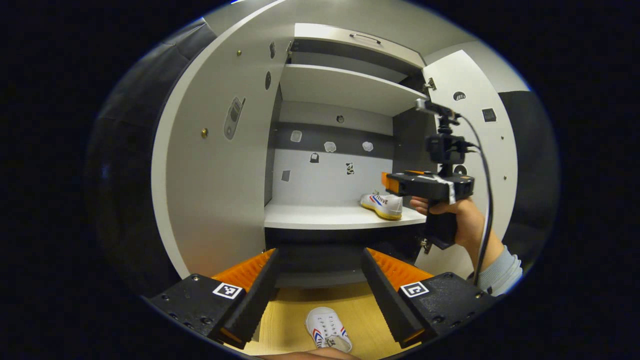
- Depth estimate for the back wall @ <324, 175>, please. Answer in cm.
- About 57.5 cm from the camera.
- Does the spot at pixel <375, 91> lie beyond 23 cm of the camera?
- yes
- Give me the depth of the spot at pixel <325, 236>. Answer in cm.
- Estimated at 57.8 cm.
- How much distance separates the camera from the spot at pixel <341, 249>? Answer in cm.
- Somewhere near 51.5 cm.
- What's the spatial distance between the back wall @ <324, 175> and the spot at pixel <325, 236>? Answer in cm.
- Close to 26.1 cm.
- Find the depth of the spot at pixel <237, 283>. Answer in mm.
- It's 78 mm away.
